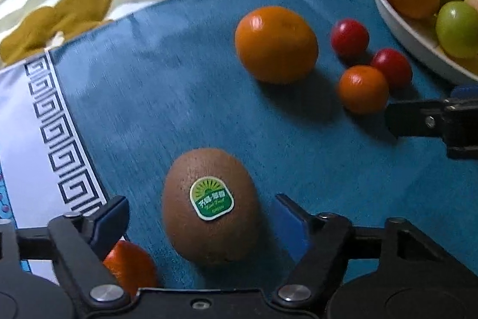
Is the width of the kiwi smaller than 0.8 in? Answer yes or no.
No
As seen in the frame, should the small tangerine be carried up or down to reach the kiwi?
Up
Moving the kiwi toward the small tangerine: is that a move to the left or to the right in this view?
Left
